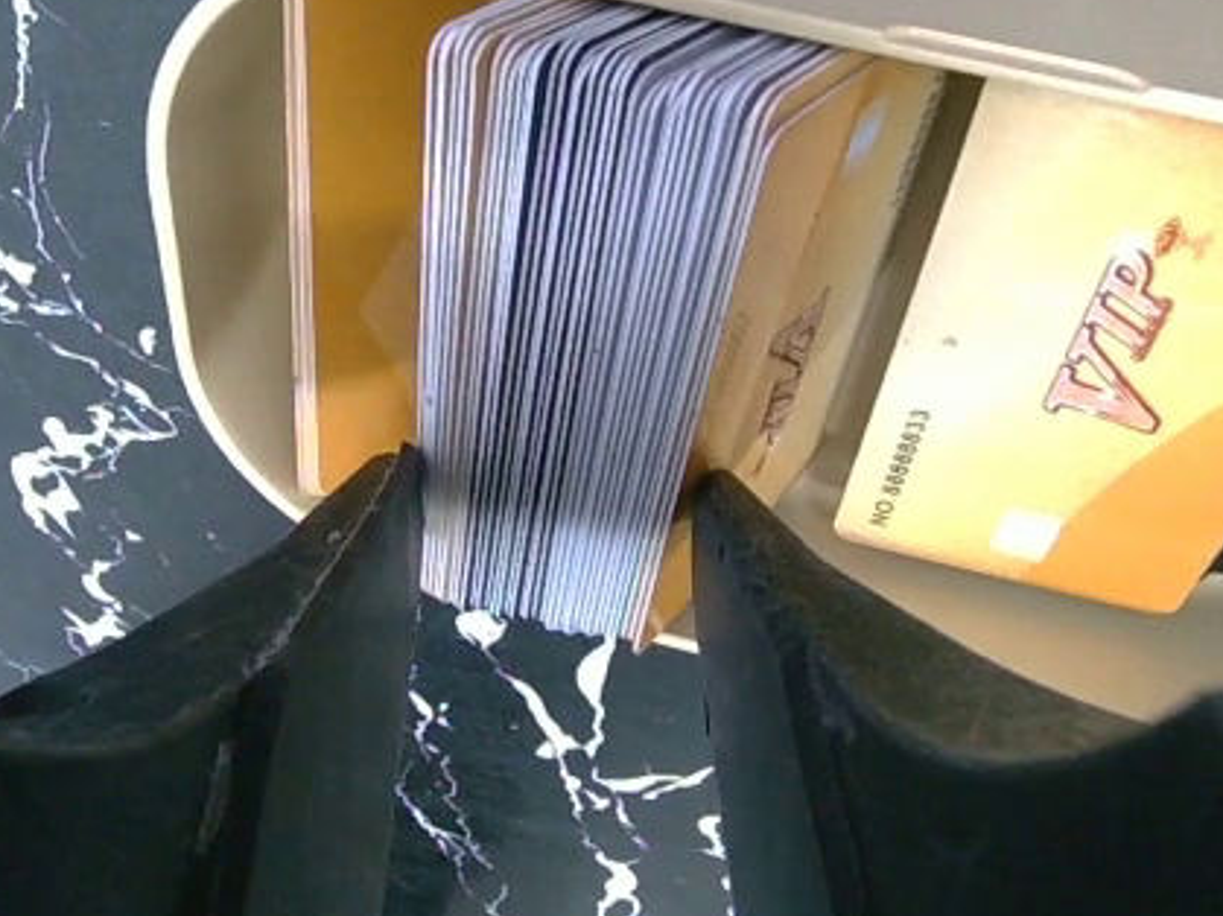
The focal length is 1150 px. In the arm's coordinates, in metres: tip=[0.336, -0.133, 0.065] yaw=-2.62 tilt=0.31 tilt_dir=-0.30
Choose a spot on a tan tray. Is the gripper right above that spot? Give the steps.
Tan tray: at (1101, 30)
Where the gripper would land: (557, 482)
Offset right in the image ≈ 0.054 m
Offset up in the image ≈ 0.060 m
Image right, in the arm's axes = (cos(yaw), sin(yaw)) = (cos(-2.62), sin(-2.62)) = (-0.867, -0.498)
Image up, in the arm's axes = (-sin(yaw), cos(yaw)) = (0.498, -0.867)
Move = offset right × image right + offset up × image up = 0.054 × (-0.867, -0.498) + 0.060 × (0.498, -0.867) = (-0.017, -0.079) m
New position = tip + move = (0.336, -0.133) + (-0.017, -0.079) = (0.319, -0.212) m
Distance to move = √((-0.017)² + (-0.079)²) = 0.081 m
Lined up (within 0.02 m)? 0.081 ≥ 0.02, so no
